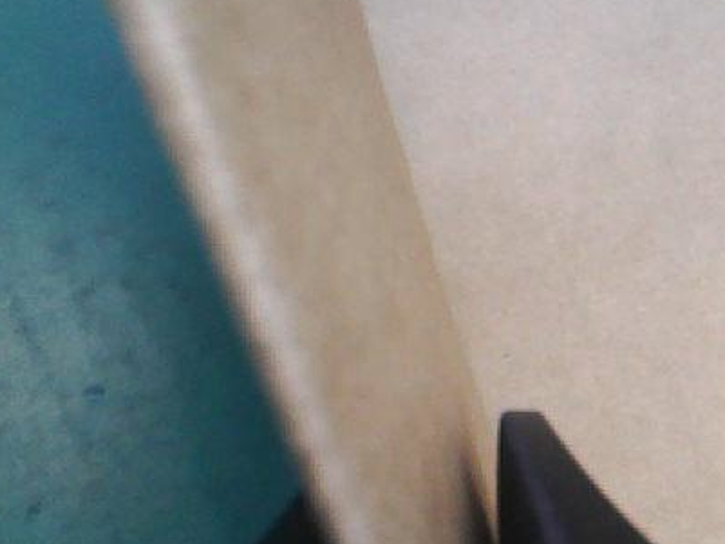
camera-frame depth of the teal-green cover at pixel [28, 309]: 177 mm
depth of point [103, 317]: 177 mm
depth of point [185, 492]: 187 mm
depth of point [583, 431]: 172 mm
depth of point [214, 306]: 176 mm
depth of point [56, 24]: 163 mm
